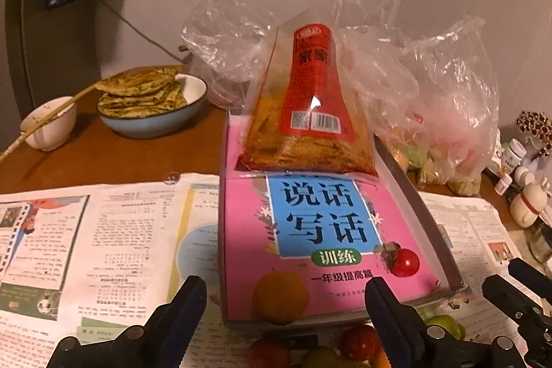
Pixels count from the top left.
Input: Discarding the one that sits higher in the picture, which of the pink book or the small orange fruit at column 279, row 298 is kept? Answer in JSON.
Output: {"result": "the small orange fruit"}
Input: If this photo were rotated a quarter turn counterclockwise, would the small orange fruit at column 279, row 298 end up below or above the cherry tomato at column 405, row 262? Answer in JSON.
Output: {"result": "below"}
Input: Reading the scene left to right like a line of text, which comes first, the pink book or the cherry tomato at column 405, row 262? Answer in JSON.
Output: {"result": "the pink book"}
